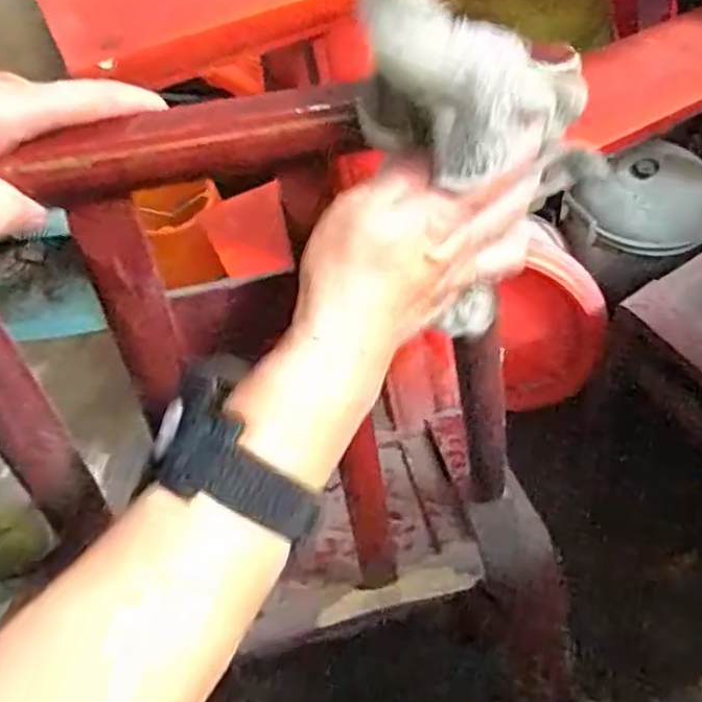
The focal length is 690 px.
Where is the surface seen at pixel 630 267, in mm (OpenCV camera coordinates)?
(424, -125, 990)

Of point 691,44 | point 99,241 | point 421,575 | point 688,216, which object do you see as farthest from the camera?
point 688,216

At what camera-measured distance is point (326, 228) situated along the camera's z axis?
307 millimetres

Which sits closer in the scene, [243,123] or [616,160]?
[243,123]

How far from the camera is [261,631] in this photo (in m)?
0.582

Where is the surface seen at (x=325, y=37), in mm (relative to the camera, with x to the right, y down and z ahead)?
(-18, -215, 450)

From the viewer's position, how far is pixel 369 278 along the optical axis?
30.4cm

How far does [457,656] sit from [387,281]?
812 millimetres

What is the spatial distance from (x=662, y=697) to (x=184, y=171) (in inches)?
34.65

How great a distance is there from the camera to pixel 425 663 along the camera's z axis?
3.230 ft

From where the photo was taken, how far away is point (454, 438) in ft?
2.405

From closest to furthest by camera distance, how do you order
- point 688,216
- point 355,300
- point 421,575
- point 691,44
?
1. point 355,300
2. point 421,575
3. point 691,44
4. point 688,216

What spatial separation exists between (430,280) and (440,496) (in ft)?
1.355

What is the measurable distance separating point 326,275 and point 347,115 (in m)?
0.075

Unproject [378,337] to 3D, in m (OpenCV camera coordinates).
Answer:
(0.014, -0.007, 0.316)

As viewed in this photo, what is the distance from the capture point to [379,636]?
1.004 m

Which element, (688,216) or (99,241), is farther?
(688,216)

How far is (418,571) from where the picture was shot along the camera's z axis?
23.27 inches

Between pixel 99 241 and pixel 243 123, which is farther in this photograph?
pixel 99 241

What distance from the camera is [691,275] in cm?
81.3

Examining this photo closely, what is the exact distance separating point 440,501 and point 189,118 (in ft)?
1.548

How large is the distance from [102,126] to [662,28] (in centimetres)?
75.7

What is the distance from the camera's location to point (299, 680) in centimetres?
98.0
